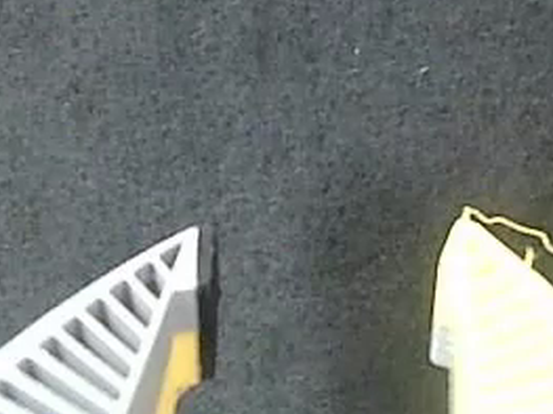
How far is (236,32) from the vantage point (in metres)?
0.15

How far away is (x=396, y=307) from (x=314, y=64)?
0.129ft

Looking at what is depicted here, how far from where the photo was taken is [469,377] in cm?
10.2

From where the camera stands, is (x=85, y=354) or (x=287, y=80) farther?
(x=287, y=80)

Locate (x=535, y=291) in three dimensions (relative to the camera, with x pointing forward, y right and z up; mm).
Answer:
(111, 29, -9)

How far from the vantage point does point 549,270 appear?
0.454ft

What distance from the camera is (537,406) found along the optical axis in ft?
0.32

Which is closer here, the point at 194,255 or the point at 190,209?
the point at 194,255

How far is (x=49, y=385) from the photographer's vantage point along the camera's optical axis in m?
0.10

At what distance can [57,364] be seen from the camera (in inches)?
3.99

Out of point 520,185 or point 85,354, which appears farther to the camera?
point 520,185

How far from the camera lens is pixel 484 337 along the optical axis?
107 mm

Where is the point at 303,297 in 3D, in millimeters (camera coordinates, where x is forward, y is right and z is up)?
(147, 4, -14)

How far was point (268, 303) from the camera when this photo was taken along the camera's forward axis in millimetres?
148

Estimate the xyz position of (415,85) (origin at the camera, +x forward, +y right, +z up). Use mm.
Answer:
(145, 21, 19)

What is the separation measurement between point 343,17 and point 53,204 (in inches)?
2.23

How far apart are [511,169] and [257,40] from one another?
4.4cm

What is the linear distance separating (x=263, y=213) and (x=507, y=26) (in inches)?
1.84

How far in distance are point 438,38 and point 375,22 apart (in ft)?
0.03

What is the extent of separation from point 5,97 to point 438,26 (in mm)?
74

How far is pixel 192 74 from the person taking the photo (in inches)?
6.07
